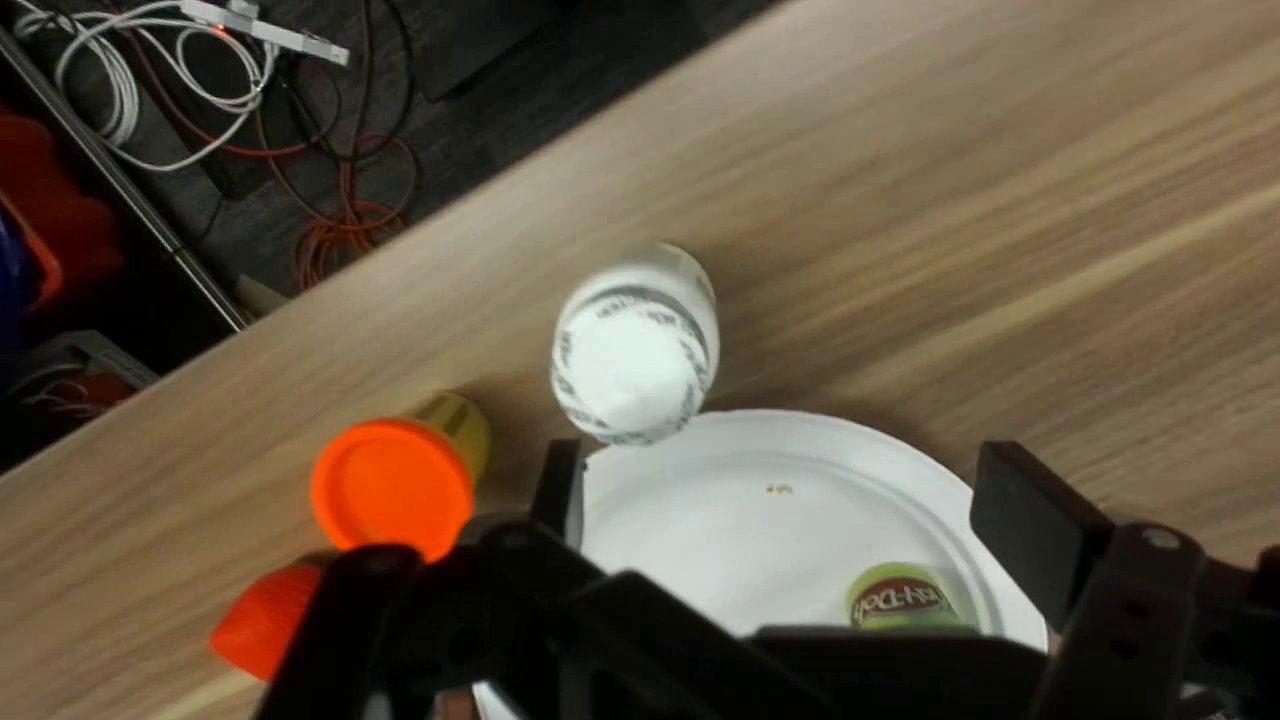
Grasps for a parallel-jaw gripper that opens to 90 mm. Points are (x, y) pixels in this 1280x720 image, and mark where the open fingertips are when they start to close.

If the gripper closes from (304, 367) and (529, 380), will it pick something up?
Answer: No

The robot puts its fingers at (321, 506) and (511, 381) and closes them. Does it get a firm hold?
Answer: Yes

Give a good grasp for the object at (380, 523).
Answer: [[315, 448], [533, 453]]

